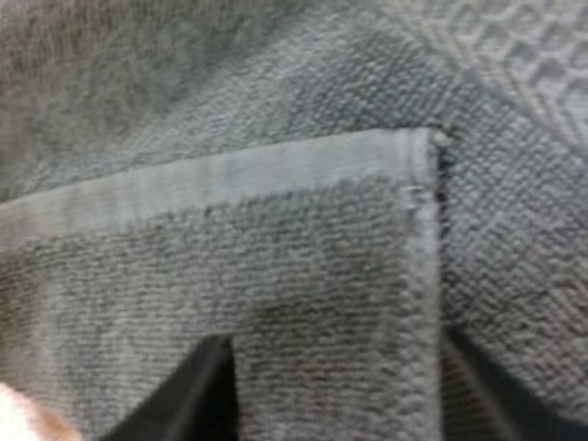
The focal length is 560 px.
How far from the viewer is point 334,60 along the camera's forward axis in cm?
11.9

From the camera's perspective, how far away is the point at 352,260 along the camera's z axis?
12.3 centimetres

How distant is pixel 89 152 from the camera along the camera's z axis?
0.17m

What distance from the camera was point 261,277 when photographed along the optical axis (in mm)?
135

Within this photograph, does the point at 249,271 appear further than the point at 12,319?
No

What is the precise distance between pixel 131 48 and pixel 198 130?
0.101ft

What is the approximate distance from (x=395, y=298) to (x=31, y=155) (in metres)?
0.13

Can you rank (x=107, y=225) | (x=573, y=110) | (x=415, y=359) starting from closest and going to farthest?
(x=573, y=110) < (x=415, y=359) < (x=107, y=225)

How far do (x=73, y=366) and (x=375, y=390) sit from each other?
99mm

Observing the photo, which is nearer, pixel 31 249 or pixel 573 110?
pixel 573 110

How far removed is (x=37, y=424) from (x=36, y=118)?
0.10m

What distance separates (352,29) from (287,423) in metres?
0.09

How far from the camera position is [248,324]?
0.454 ft

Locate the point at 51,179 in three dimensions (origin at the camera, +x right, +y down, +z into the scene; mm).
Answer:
(-78, -15, 177)

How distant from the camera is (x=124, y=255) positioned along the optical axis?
0.515 ft

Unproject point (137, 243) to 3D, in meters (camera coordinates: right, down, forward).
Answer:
(-0.045, 0.004, 0.154)

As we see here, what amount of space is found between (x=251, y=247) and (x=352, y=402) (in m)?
0.04

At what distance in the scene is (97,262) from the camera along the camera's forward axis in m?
0.16

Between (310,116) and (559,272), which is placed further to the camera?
(310,116)

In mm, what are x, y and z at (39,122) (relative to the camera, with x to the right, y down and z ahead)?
(-82, -33, 176)

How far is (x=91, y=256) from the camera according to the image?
0.17 m

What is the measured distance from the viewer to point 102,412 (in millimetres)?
165

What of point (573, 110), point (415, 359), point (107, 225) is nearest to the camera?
point (573, 110)
